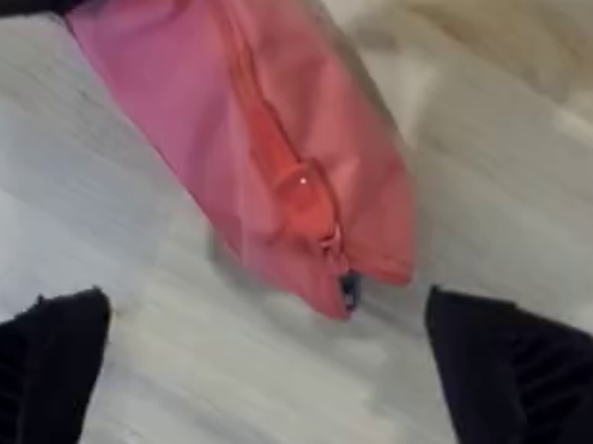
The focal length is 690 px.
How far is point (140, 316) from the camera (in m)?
0.38
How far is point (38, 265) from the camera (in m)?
0.39
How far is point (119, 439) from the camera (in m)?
0.41
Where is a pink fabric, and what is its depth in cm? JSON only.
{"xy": [220, 65], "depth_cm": 26.0}
